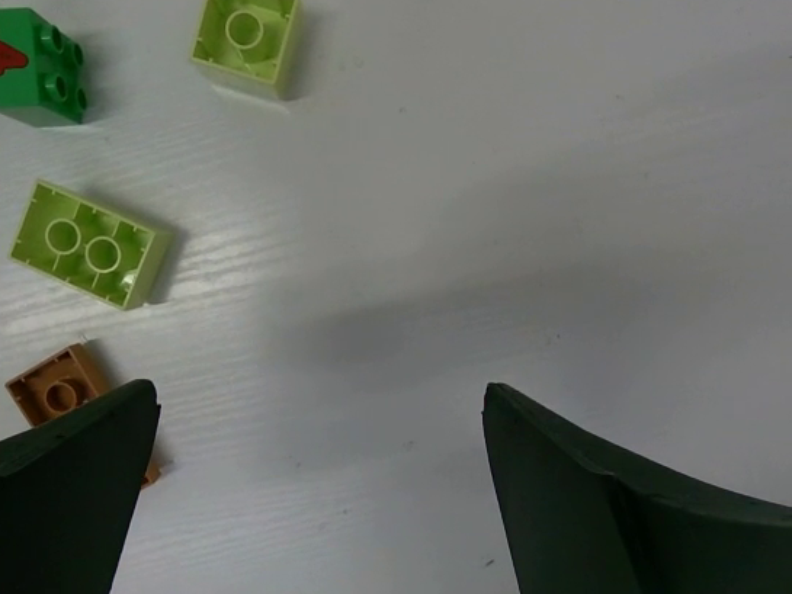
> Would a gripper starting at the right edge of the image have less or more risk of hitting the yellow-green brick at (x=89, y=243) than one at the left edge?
less
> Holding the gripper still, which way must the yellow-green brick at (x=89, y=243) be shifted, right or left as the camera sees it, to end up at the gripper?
right
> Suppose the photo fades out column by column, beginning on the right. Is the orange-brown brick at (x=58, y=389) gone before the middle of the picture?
no
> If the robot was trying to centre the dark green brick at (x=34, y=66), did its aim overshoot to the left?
no
